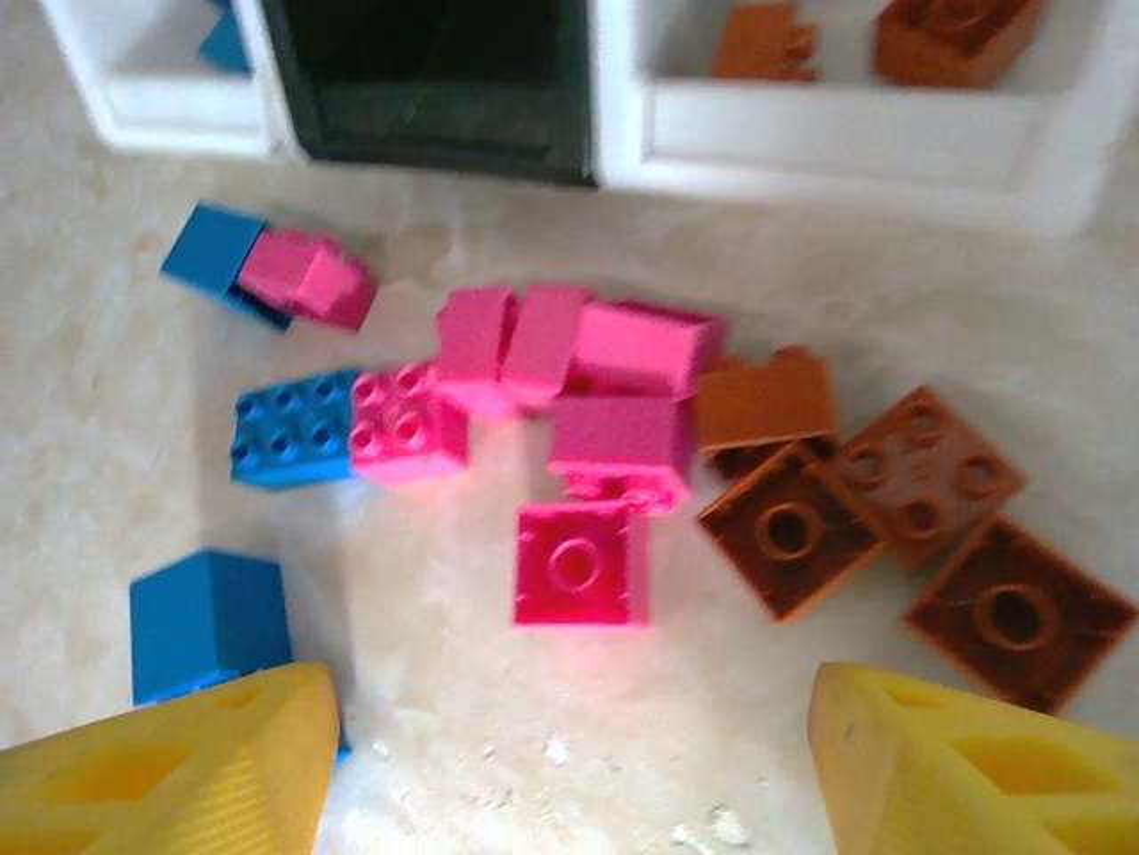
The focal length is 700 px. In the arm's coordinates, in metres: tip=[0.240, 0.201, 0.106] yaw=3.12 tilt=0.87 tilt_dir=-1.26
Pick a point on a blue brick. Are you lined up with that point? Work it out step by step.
Blue brick: pixel (207, 613)
Where the gripper would land, going straight down: (709, 697)
Gap right in the image ≈ -0.138 m
Gap up in the image ≈ 0.023 m
Image right, in the arm's axes = (cos(yaw), sin(yaw)) = (cos(3.12), sin(3.12)) = (-1.000, 0.022)
Image up, in the arm's axes = (-sin(yaw), cos(yaw)) = (-0.022, -1.000)
Move = gap right · image right + gap up · image up = -0.138 · (-1.000, 0.022) + 0.023 · (-0.022, -1.000) = (0.137, -0.026) m
Goal = tip + move = (0.240, 0.201) + (0.137, -0.026) = (0.377, 0.175) m
Length of the move = √(0.137² + (-0.026)²) = 0.139 m
Lined up (within 0.02 m)? 0.139 ≥ 0.02, so no
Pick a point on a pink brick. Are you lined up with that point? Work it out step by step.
Pink brick: pixel (582, 551)
Where the gripper would land, going straight down: (709, 697)
Gap right in the image ≈ -0.026 m
Gap up in the image ≈ 0.035 m
Image right, in the arm's axes = (cos(yaw), sin(yaw)) = (cos(3.12), sin(3.12)) = (-1.000, 0.022)
Image up, in the arm's axes = (-sin(yaw), cos(yaw)) = (-0.022, -1.000)
Move = gap right · image right + gap up · image up = -0.026 · (-1.000, 0.022) + 0.035 · (-0.022, -1.000) = (0.025, -0.036) m
Goal = tip + move = (0.240, 0.201) + (0.025, -0.036) = (0.265, 0.165) m
Length of the move = √(0.025² + (-0.036)²) = 0.044 m
Lined up (within 0.02 m)? 0.044 ≥ 0.02, so no
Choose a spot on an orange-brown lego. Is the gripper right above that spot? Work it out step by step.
Orange-brown lego: pixel (1009, 610)
Where the gripper would land, going straight down: (709, 697)
Gap right in the image ≈ 0.068 m
Gap up in the image ≈ 0.017 m
Image right, in the arm's axes = (cos(yaw), sin(yaw)) = (cos(3.12), sin(3.12)) = (-1.000, 0.022)
Image up, in the arm's axes = (-sin(yaw), cos(yaw)) = (-0.022, -1.000)
Move = gap right · image right + gap up · image up = 0.068 · (-1.000, 0.022) + 0.017 · (-0.022, -1.000) = (-0.068, -0.016) m
Goal = tip + move = (0.240, 0.201) + (-0.068, -0.016) = (0.172, 0.185) m
Length of the move = √((-0.068)² + (-0.016)²) = 0.070 m
Lined up (within 0.02 m)? 0.070 ≥ 0.02, so no
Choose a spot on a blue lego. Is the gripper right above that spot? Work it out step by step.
Blue lego: pixel (216, 241)
Where the gripper would land, going straight down: (709, 697)
Gap right in the image ≈ -0.160 m
Gap up in the image ≈ 0.155 m
Image right, in the arm's axes = (cos(yaw), sin(yaw)) = (cos(3.12), sin(3.12)) = (-1.000, 0.022)
Image up, in the arm's axes = (-sin(yaw), cos(yaw)) = (-0.022, -1.000)
Move = gap right · image right + gap up · image up = -0.160 · (-1.000, 0.022) + 0.155 · (-0.022, -1.000) = (0.157, -0.159) m
Goal = tip + move = (0.240, 0.201) + (0.157, -0.159) = (0.397, 0.042) m
Length of the move = √(0.157² + (-0.159)²) = 0.223 m
Lined up (within 0.02 m)? 0.223 ≥ 0.02, so no
